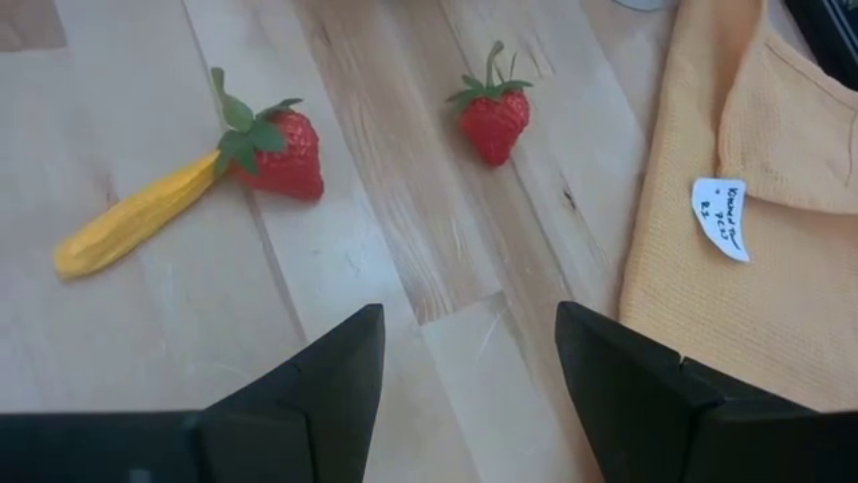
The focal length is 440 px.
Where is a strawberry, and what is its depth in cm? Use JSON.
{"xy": [270, 145], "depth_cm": 14.8}
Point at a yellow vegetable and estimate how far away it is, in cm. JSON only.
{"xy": [141, 213], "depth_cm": 14.7}
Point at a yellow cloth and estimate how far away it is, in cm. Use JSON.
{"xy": [758, 317], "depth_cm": 23.8}
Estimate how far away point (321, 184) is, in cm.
17.2
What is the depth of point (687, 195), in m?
0.246
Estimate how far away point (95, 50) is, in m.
0.165
